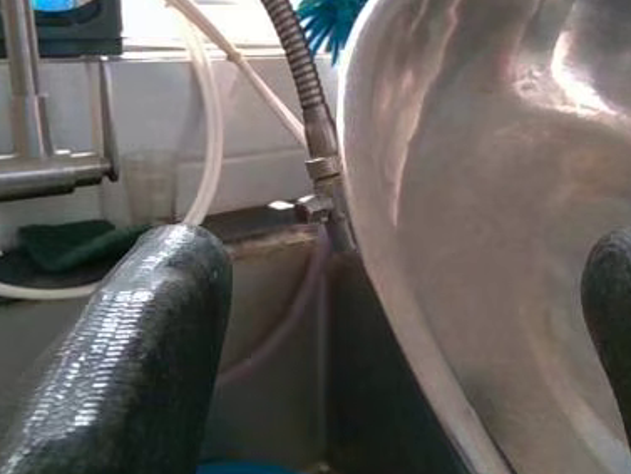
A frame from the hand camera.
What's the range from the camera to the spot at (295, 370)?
around 21.2in
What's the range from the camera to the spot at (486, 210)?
around 5.8in
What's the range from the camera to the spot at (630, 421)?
around 3.3in
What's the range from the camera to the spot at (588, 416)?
around 4.7in
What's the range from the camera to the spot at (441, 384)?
around 3.1in
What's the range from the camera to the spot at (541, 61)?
around 6.9in
